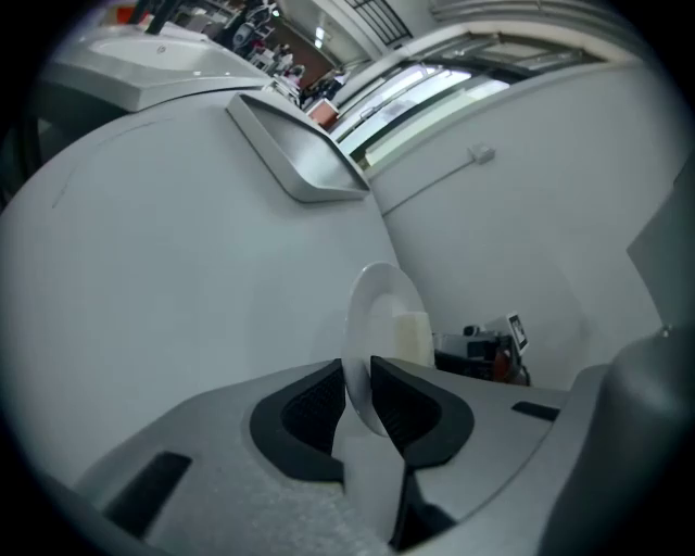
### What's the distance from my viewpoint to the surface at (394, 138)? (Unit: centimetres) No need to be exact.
Approximately 125cm.

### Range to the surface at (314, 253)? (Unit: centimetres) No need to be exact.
Approximately 22cm.

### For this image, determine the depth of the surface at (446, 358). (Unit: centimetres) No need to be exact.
Approximately 17cm.

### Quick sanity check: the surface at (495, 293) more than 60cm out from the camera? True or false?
False.

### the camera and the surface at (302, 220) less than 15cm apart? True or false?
False.

